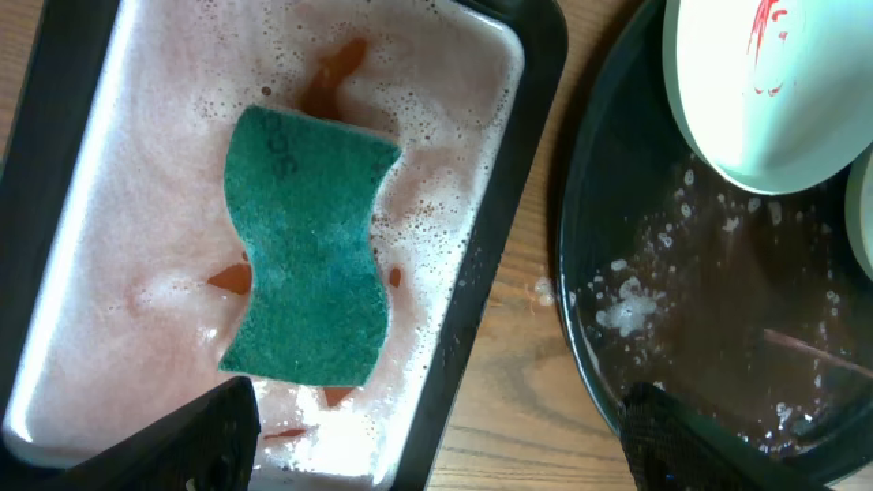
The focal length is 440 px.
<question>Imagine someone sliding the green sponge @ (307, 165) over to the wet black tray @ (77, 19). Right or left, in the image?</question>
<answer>Left</answer>
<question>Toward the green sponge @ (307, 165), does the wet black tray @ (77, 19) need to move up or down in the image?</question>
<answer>Down</answer>
